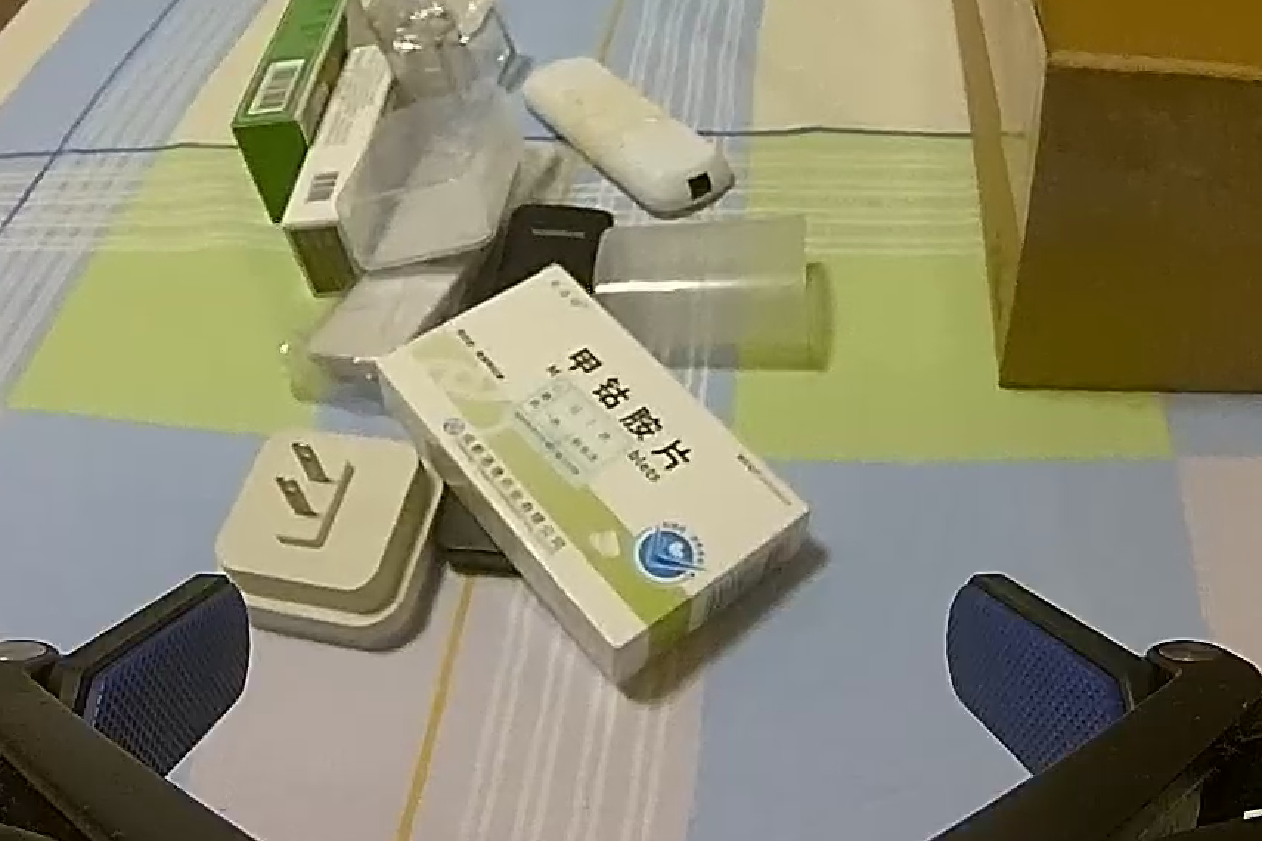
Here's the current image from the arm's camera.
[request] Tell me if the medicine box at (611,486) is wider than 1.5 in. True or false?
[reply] True
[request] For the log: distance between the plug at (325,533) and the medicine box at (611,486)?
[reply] 8.5 cm
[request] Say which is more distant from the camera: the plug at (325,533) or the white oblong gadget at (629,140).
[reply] The white oblong gadget
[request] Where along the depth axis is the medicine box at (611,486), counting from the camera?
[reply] 30.6 cm
